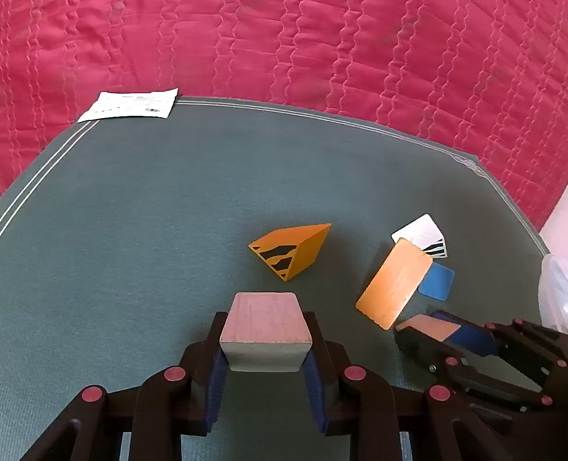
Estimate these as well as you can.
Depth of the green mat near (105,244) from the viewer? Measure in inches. Depth: 7.1 in.
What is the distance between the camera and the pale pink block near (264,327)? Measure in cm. 10.1 cm from the camera.
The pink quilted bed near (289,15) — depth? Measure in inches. Close to 14.3 in.
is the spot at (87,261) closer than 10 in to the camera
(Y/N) Y.
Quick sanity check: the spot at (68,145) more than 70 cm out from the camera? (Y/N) N.
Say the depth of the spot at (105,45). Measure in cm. Roughly 34.6 cm from the viewpoint.
